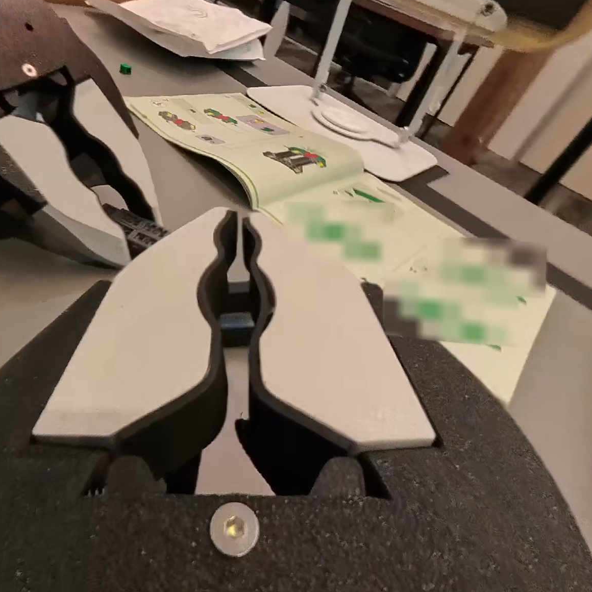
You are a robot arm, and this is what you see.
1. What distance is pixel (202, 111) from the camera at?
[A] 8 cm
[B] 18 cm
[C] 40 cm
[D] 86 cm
C
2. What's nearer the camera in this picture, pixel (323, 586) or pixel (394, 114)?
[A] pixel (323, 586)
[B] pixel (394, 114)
A
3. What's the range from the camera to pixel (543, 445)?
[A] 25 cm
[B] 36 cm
A
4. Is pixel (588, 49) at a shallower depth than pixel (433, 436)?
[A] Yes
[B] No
B
